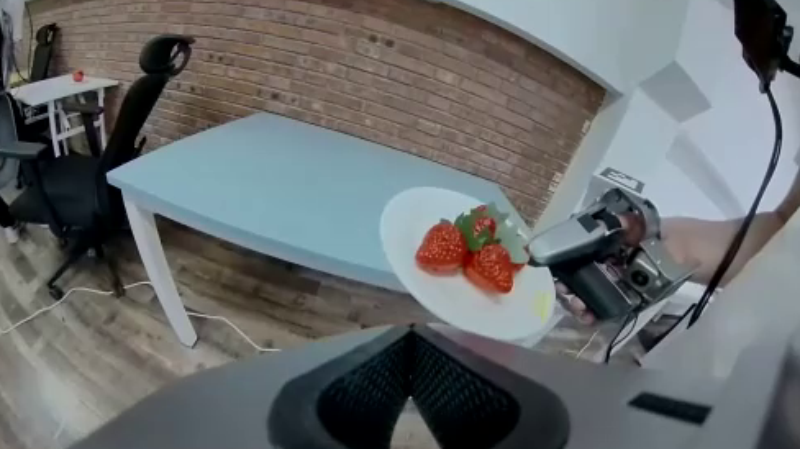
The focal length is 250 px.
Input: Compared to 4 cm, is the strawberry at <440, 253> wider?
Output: No.
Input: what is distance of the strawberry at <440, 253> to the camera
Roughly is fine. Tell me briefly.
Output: It's about 16 cm away.
